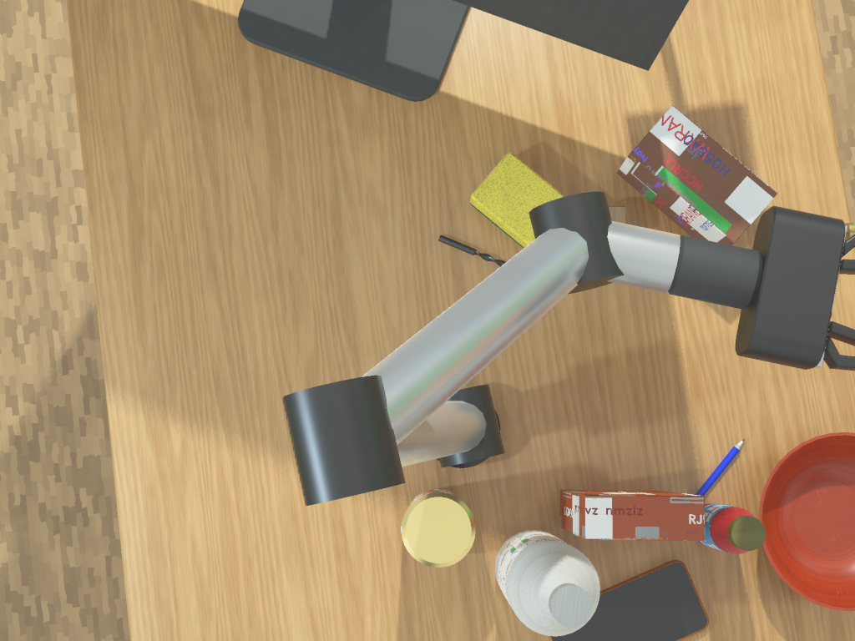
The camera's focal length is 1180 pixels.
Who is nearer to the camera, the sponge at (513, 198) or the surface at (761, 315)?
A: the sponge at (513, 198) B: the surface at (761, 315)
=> B
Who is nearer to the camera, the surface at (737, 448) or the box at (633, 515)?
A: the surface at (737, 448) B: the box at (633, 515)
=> B
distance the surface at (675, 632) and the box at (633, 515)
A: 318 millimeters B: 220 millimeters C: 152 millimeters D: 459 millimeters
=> B
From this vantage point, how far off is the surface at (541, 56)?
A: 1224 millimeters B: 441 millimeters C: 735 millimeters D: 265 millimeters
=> A
